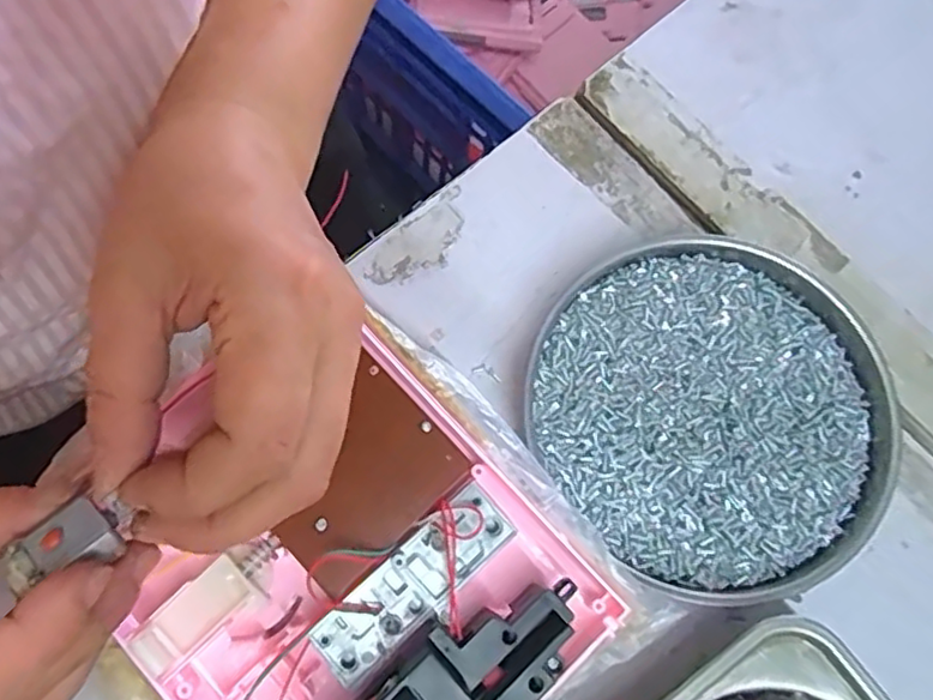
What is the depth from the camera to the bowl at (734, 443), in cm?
28.0
